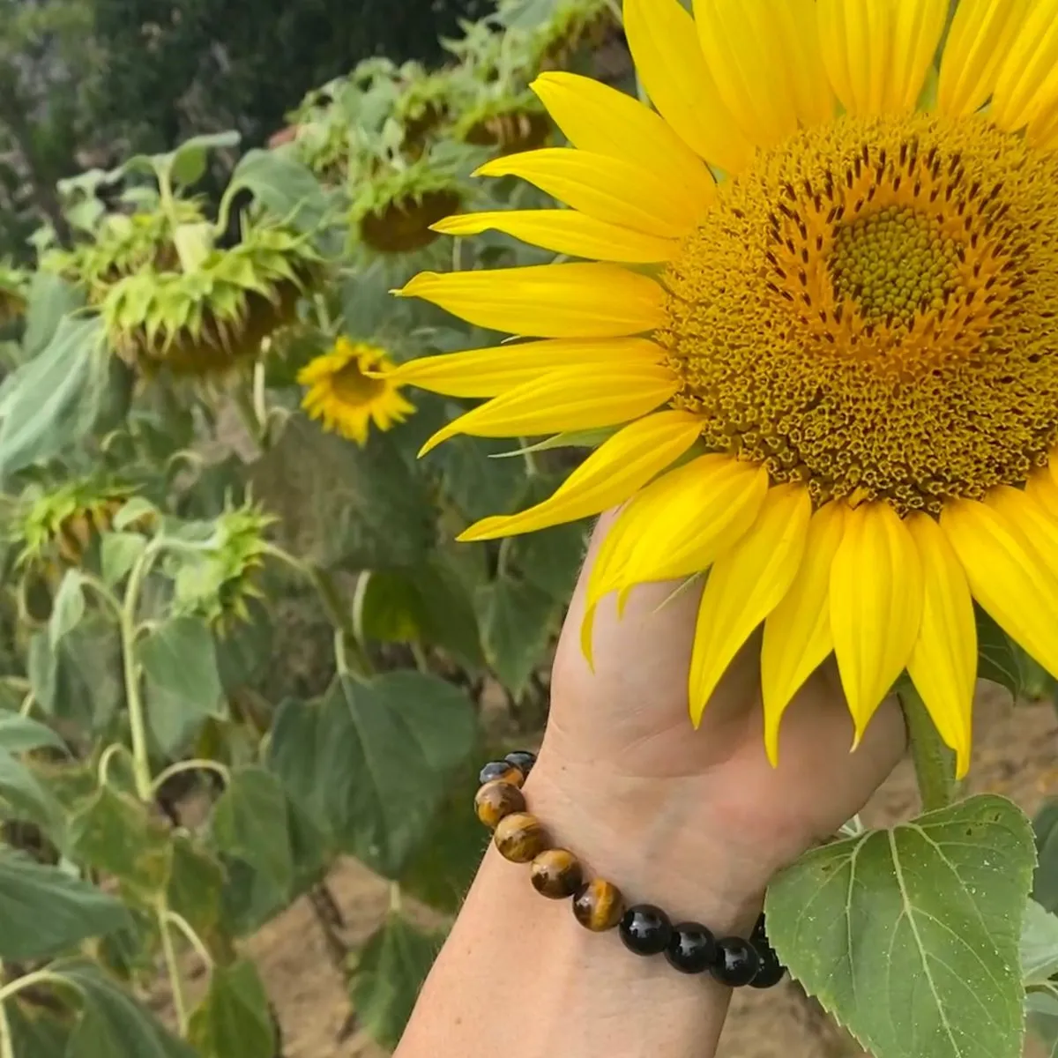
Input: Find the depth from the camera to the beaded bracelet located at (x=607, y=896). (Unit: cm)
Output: Approx. 45.4 cm.
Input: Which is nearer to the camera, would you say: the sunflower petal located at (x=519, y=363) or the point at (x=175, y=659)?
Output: The sunflower petal located at (x=519, y=363).
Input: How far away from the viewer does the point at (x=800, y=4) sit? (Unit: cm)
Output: Approx. 42.1 cm.
